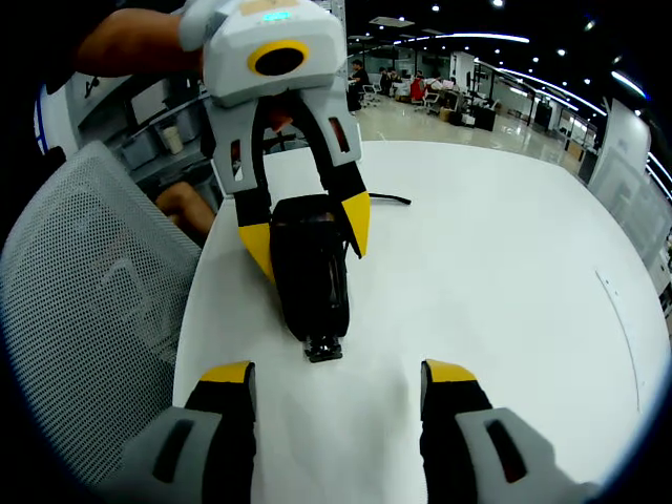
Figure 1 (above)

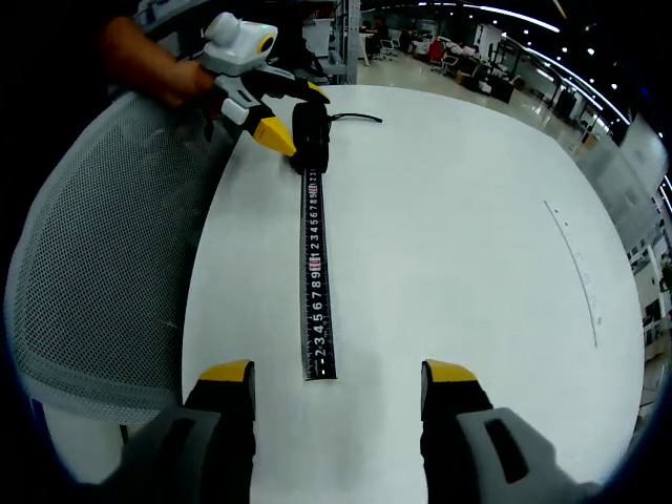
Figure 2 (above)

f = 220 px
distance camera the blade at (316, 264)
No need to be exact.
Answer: 0.20m
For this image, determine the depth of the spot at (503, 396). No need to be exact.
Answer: 0.15m
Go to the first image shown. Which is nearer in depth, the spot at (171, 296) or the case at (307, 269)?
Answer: the case at (307, 269)
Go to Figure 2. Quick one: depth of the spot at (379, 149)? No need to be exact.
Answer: 0.31m
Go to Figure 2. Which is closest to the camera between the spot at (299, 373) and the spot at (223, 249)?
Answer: the spot at (299, 373)
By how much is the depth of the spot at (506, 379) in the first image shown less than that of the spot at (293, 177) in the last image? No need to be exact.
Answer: 0.15m
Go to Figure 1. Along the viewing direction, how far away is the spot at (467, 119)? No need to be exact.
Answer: 3.07m
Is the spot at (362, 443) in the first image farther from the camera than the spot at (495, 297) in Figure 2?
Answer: no
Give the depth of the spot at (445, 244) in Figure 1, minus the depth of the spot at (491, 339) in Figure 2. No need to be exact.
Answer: 0.05m
